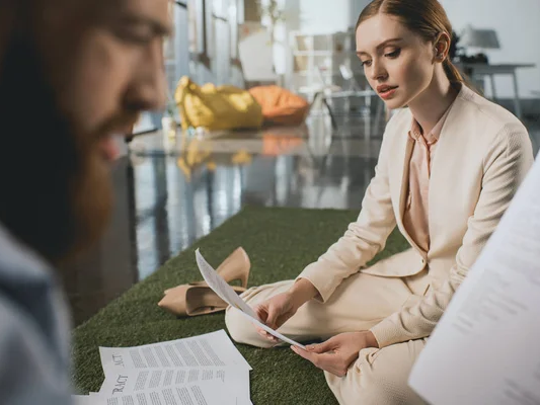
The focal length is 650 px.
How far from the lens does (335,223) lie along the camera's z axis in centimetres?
280

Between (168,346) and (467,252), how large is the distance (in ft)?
2.31

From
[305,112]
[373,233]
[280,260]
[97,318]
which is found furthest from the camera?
[305,112]

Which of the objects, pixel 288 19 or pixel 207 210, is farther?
pixel 288 19

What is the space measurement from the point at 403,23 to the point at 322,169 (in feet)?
10.4

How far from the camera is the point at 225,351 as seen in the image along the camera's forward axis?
4.80 feet

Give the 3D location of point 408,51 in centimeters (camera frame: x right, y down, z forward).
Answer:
(24, -27, 115)

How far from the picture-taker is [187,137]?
6.54m

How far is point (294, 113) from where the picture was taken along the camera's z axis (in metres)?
7.77

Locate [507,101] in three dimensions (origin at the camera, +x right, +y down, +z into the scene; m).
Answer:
(3.26, -1.38, 8.94)

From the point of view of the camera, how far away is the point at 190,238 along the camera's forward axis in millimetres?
2611

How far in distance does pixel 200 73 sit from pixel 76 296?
22.8 ft

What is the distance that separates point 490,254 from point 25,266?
1.35ft

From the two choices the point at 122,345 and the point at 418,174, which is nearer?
the point at 418,174

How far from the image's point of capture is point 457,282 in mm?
1104

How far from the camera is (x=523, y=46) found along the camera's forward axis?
8836 mm

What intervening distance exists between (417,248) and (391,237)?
1.28m

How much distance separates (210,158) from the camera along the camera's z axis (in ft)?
16.0

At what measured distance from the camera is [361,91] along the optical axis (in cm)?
848

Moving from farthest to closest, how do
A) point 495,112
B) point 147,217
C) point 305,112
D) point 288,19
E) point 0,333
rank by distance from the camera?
point 288,19
point 305,112
point 147,217
point 495,112
point 0,333

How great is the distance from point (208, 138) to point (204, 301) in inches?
186

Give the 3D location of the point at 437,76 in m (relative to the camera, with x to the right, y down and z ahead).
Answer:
(0.31, -0.24, 1.22)

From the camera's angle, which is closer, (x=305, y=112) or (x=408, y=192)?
(x=408, y=192)
